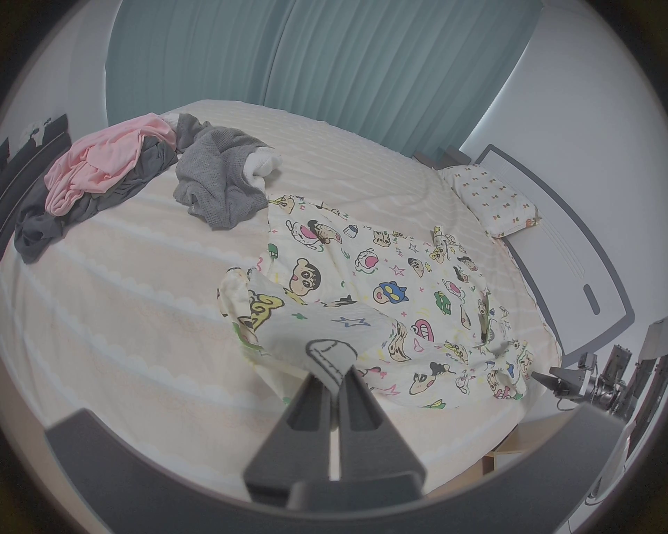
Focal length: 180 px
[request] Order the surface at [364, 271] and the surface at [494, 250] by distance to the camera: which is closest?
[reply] the surface at [364, 271]
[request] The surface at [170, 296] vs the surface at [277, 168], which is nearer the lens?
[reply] the surface at [170, 296]
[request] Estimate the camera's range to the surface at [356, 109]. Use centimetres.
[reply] ~106.7 centimetres
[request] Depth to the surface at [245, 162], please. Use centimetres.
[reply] ~24.4 centimetres
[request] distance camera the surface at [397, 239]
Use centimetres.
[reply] ~35.6 centimetres
